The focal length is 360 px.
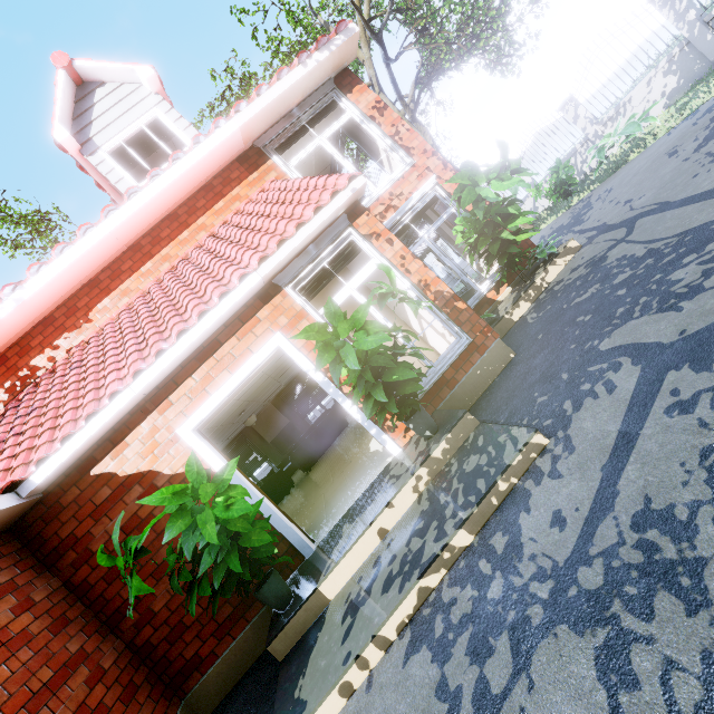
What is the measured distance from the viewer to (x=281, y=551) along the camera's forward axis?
437 cm

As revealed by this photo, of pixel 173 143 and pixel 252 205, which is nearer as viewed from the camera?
pixel 252 205

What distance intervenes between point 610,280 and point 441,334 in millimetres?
2570

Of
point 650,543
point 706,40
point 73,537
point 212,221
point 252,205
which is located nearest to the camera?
point 650,543

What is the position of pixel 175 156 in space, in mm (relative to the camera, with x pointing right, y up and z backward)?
(-3372, 3725, -6641)

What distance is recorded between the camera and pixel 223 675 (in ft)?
13.5

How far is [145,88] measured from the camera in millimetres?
7145

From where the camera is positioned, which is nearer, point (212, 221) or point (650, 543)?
point (650, 543)

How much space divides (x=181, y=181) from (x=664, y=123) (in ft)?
38.2

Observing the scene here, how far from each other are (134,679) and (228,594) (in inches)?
70.5

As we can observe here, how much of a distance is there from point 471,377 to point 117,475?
4644mm

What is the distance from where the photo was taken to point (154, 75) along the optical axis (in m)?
6.89

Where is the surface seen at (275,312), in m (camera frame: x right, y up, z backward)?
(-1.09, 0.59, -4.75)

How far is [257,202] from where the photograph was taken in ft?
20.9

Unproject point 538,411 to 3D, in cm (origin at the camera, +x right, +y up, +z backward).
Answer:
(172, -51, -339)

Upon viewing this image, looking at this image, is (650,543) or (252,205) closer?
(650,543)

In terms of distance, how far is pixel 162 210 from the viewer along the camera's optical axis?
6.68 meters

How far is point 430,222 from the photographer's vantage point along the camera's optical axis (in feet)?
31.6

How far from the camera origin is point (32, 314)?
613cm

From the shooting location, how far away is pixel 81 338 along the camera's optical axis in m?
6.40

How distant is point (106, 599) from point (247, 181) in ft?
23.1

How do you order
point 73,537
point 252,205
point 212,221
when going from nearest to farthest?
1. point 73,537
2. point 252,205
3. point 212,221

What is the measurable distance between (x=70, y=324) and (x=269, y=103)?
18.0ft
